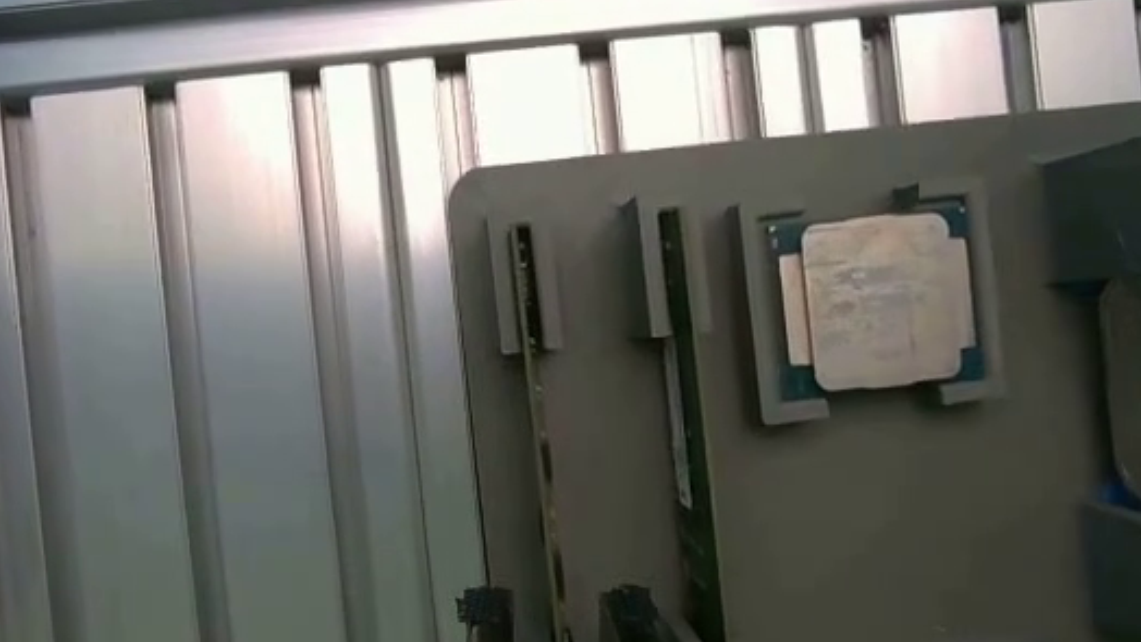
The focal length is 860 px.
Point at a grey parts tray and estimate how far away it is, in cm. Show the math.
Location: (889, 523)
Endpoints: (479, 482), (1102, 415)
Size in pixels = sqrt((1102 - 479)**2 + (482 - 415)**2) = 627 px
Real size ~ 17.0 cm
Depth = focal length * real size / size in pixels = 860 * 17.0 / 627 = 23.3 cm
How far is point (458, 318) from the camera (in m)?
0.233
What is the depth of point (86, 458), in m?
0.232
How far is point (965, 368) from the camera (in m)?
0.218
